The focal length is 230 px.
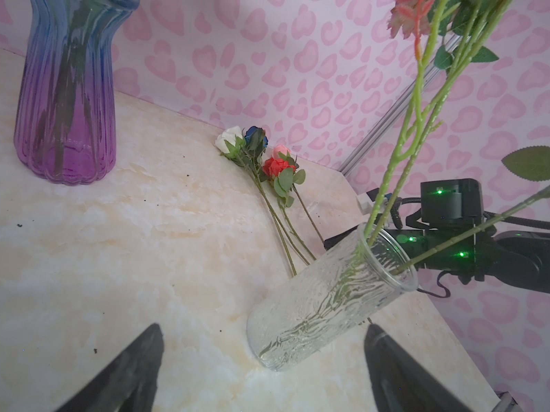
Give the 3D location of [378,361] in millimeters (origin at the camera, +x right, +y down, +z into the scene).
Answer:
(37, 52, 84)

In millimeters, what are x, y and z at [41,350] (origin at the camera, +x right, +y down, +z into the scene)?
(-203, 117, 188)

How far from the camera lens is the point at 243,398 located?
25.3 centimetres

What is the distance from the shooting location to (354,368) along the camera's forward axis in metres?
0.36

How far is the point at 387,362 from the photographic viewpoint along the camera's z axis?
0.260ft

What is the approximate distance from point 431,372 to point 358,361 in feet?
0.65

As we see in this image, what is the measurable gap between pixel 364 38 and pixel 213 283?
0.69 metres

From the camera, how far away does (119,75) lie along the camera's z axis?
1.612 ft

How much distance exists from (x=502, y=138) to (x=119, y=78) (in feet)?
3.14

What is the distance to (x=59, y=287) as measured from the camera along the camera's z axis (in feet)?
0.72

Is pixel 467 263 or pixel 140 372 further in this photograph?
pixel 467 263

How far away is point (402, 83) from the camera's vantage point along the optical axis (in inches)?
30.91

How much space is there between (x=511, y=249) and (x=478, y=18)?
241 mm

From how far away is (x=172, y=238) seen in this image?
1.077 ft

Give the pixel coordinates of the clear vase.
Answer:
(326, 303)

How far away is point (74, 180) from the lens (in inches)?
11.29

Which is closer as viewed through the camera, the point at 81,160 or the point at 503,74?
the point at 81,160

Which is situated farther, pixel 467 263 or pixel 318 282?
pixel 467 263
